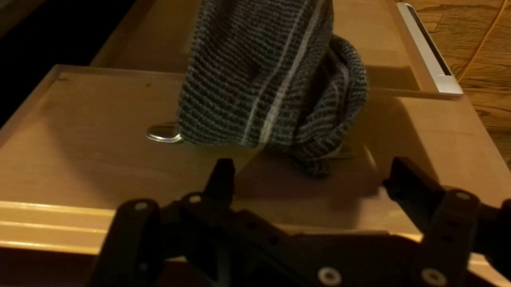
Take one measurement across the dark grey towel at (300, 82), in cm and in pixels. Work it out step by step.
Actual span ≈ 10.0 cm
Endpoints: (189, 59), (366, 97)
Span in pixels = √((366 − 189)² + (97 − 59)²) = 181 px
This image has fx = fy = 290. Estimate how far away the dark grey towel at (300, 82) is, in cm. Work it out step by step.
Distance = focal length × actual span ÷ span in pixels = 290 × 10.0 ÷ 181 = 16.0 cm
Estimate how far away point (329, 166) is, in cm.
16.8
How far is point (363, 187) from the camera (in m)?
0.164
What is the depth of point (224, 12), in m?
0.183
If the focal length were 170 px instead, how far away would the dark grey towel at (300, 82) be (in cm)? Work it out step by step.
Distance = focal length × actual span ÷ span in pixels = 170 × 10.0 ÷ 181 = 9.4 cm
